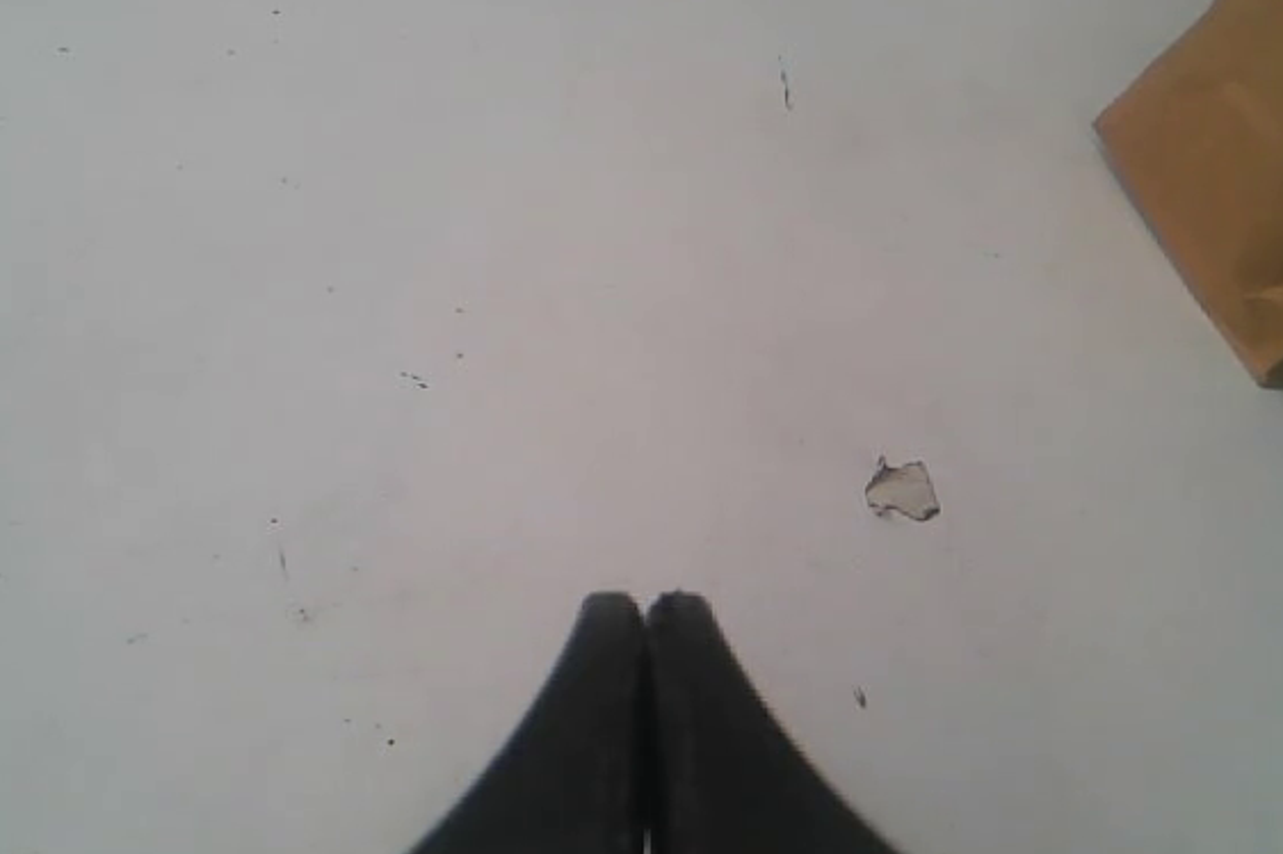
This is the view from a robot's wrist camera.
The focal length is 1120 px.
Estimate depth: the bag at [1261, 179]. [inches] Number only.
13.9
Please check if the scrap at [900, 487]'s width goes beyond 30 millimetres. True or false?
False.
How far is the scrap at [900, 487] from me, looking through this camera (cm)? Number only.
31.6
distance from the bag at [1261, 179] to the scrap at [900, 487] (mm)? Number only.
156
